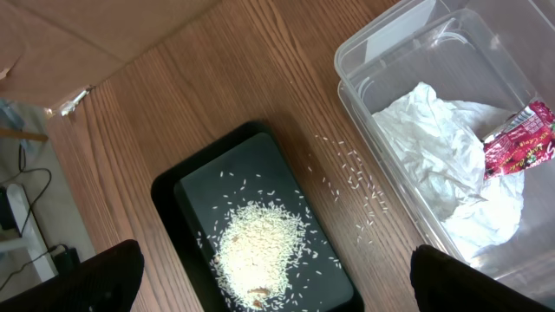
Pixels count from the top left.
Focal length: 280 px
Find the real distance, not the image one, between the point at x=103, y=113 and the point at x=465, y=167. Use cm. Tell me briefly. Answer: Close to 50.6 centimeters.
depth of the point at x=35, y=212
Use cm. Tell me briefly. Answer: Roughly 159.3 centimeters from the viewpoint.
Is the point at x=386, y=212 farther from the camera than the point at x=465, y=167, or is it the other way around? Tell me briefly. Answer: The point at x=386, y=212 is the more distant one.
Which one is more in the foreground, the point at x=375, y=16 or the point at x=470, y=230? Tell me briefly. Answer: the point at x=470, y=230
